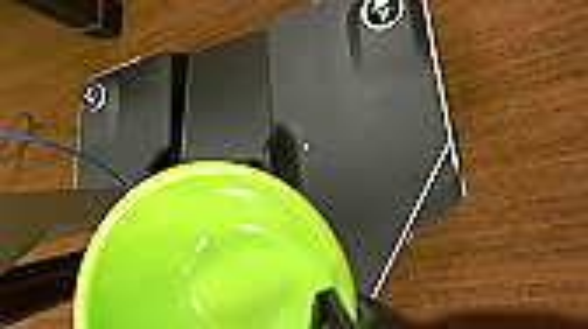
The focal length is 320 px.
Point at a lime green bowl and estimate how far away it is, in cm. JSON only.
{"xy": [211, 253], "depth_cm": 16.7}
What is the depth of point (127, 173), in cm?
56.0
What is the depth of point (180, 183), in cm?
14.7
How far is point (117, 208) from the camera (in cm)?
14.4
